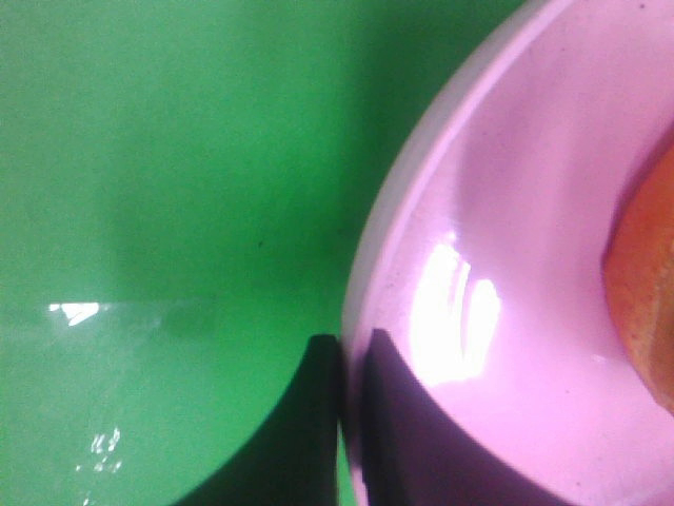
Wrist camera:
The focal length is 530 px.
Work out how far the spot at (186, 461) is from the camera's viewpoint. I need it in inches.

The spot at (186, 461) sits about 5.9 in away.

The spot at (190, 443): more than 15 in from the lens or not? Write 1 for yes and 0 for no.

0

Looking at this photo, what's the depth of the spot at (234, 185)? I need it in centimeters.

Around 13.0 cm.

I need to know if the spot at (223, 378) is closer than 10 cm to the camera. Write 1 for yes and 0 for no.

0

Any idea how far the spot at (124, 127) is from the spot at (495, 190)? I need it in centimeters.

Just about 9.1 cm.

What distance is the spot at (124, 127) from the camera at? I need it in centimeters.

Approximately 12.2 cm.

